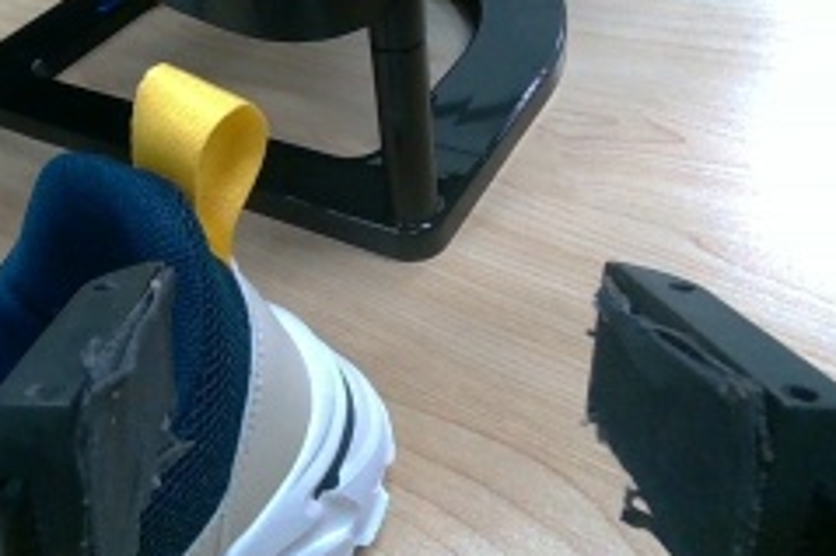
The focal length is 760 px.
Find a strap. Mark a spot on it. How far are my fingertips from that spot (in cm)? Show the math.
Where the fingertips would meet: pixel (376, 315), depth ≈ 11.2 cm
Strap: pixel (197, 124), depth ≈ 13.6 cm
Forward = object depth - fingertip depth = 13.6 - 11.2 = 2.4 cm
Right of the fingertips ≈ -3.0 cm
Down from the fingertips ≈ -3.3 cm
Total distance = √(forward² + right² + down²) = √(2.4² + (-3.0)² + (-3.3)²) = 5.1 cm
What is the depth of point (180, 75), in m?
0.14
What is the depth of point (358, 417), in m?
0.18
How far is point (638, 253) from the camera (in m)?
0.24
